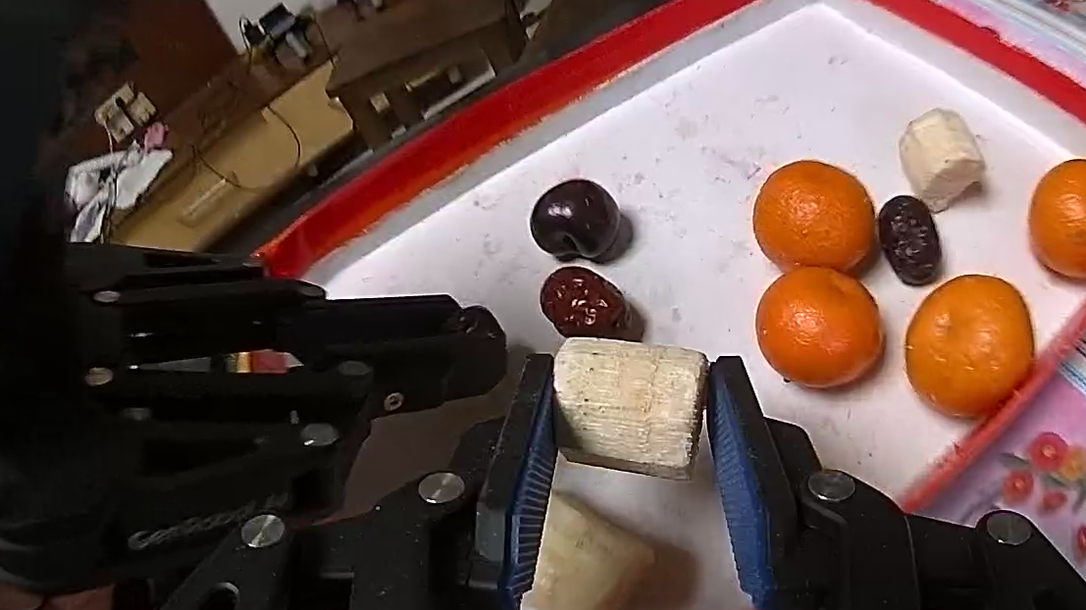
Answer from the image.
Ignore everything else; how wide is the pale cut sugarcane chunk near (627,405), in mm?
about 27 mm
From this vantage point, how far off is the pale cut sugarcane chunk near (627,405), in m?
about 0.106 m
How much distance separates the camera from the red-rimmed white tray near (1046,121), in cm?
about 18.7 cm
